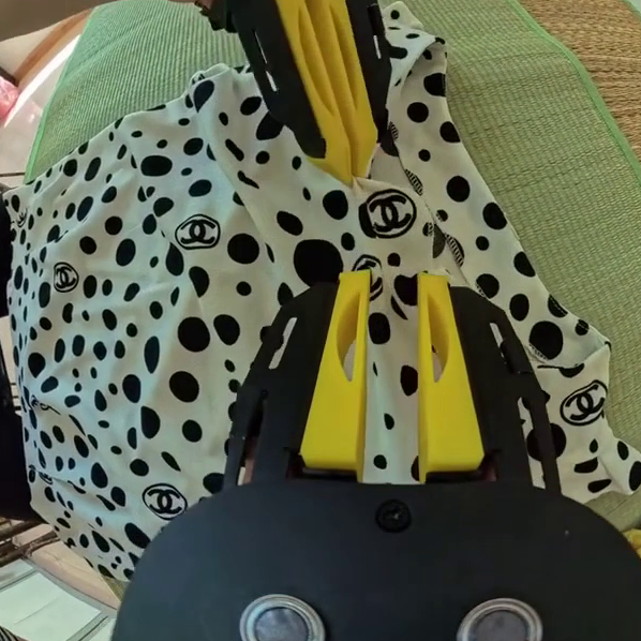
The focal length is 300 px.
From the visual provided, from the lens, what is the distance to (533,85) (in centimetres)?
17.6

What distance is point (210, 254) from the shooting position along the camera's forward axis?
0.701ft

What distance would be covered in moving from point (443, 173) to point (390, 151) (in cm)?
4.3

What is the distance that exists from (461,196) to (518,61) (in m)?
0.184

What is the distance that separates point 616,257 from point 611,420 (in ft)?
0.460

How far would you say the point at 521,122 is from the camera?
0.182 m

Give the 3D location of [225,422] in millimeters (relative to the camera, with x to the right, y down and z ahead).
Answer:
(-72, 75, 216)

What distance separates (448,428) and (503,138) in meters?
0.244

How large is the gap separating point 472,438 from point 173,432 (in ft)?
0.755

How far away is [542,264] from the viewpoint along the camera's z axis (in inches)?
7.10

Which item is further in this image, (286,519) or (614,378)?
(614,378)

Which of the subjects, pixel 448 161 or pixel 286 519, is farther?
pixel 448 161

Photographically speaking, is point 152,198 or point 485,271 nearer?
point 485,271

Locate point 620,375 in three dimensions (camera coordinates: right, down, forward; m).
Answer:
(0.236, 0.055, 0.161)

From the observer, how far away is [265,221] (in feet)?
0.657

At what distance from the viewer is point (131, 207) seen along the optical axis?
0.236m

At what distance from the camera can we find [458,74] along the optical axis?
0.193 m

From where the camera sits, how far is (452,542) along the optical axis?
41 millimetres

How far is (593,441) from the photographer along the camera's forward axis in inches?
5.73

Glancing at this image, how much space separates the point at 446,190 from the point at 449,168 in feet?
0.058

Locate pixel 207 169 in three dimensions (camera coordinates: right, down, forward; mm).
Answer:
(-97, -117, 221)
